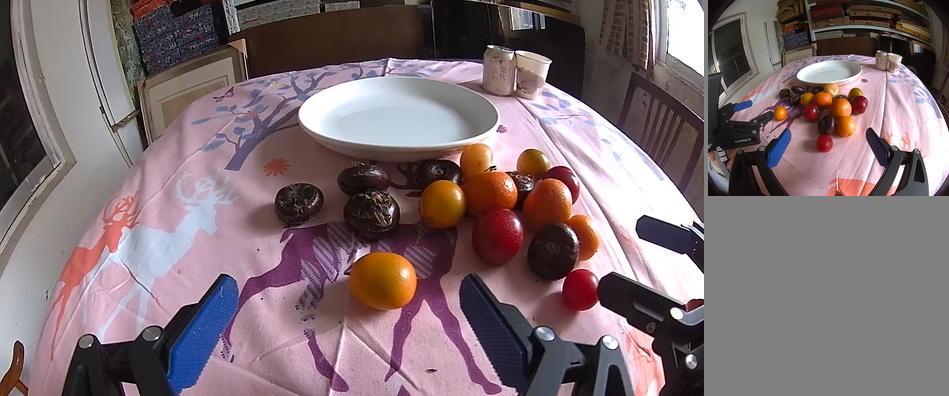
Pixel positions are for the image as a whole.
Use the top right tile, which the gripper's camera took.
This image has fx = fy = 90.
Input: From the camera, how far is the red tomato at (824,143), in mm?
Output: about 132 mm
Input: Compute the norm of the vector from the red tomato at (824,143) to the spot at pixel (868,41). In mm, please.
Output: about 1244 mm
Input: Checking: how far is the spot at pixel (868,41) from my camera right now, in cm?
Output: about 90.4 cm
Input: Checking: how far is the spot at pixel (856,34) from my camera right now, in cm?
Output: about 102.0 cm
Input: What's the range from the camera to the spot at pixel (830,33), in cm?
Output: about 103.4 cm
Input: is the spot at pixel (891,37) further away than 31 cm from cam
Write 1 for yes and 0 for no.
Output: 1
